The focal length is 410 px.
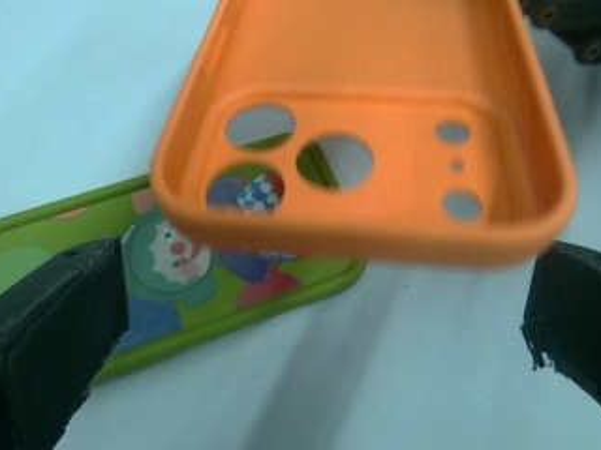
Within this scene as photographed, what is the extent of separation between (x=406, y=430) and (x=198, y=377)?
0.083m

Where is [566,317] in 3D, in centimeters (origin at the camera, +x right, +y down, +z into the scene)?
(5.1, 1.8, 7.9)

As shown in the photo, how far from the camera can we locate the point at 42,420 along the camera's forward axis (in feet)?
0.199

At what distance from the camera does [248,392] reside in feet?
0.513

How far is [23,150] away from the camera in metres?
0.188

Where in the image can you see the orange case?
[380,113]

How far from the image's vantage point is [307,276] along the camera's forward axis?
16.4 cm

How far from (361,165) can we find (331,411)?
11.0 centimetres

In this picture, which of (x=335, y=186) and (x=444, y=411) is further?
(x=335, y=186)

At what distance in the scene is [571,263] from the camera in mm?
77

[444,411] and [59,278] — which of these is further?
[444,411]

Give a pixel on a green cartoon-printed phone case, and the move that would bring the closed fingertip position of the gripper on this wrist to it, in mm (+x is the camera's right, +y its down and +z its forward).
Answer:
(173, 282), offset (-56, 15, 45)

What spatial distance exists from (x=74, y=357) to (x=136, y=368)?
0.296 ft

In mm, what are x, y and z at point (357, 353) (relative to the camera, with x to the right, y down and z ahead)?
(23, 52, 166)

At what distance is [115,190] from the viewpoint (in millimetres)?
170

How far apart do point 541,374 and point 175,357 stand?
0.489 feet

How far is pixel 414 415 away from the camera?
0.521 feet

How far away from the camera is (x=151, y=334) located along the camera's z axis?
0.151 metres
